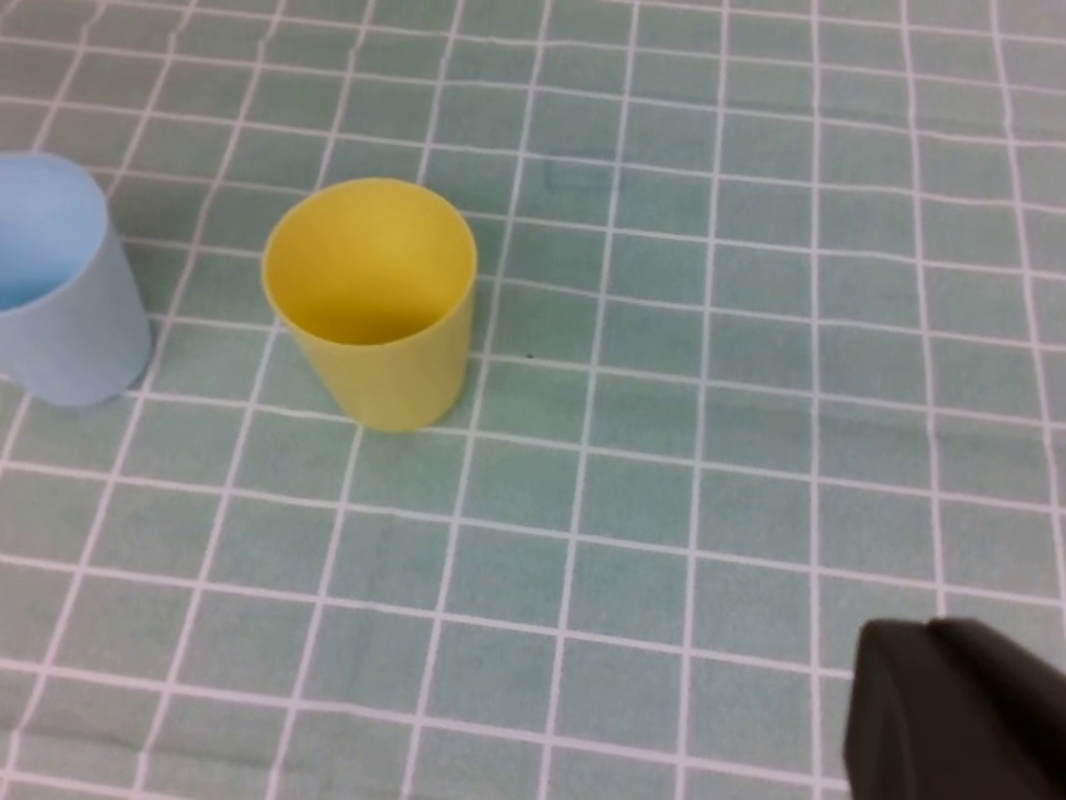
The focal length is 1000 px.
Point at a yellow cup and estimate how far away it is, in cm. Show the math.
Location: (375, 300)
Endpoints: (320, 192), (459, 398)
Size in pixels = sqrt((459 - 320)**2 + (398 - 192)**2) = 249 px
Actual size ~ 10.3 cm
Depth = focal length * actual size / size in pixels = 1000 * 10.3 / 249 = 41.4 cm
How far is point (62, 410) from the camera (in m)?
0.44
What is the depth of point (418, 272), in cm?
42.3
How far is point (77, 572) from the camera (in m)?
0.40
